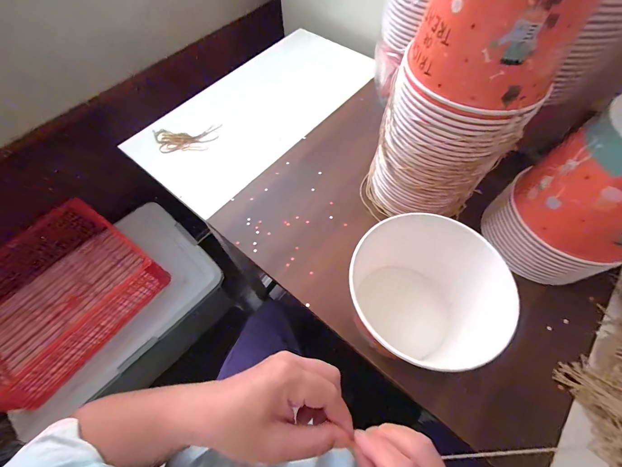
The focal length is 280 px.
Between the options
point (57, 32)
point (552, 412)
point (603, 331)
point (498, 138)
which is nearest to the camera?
point (498, 138)

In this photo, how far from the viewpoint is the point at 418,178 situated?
0.39 metres

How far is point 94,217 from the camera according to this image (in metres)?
0.89

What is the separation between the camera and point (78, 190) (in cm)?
78.5

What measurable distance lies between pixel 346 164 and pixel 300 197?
11.9 cm

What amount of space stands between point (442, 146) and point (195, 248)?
2.620 ft

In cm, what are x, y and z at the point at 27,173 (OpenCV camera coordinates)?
(-59.9, -12.7, 59.0)

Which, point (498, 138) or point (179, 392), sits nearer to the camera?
point (179, 392)

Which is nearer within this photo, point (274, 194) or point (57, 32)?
point (274, 194)

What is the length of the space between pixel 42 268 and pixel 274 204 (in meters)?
0.84

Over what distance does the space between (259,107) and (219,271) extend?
19.93 inches

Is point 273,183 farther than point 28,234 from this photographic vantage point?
No

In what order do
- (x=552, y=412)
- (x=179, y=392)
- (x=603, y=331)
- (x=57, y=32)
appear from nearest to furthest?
1. (x=179, y=392)
2. (x=552, y=412)
3. (x=603, y=331)
4. (x=57, y=32)

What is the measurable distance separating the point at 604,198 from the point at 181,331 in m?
0.93

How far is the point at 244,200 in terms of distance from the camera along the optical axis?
1.668 feet

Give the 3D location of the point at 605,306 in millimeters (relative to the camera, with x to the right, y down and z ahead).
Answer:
(425, 105, 403)

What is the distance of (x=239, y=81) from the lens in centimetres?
72.3

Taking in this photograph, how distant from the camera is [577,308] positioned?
0.40 meters

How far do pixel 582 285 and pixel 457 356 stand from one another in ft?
1.03

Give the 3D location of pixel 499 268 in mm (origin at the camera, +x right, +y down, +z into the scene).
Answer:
(195, 36, 289)

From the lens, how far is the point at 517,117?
296mm

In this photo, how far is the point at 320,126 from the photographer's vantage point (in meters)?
0.60

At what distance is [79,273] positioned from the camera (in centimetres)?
88.0
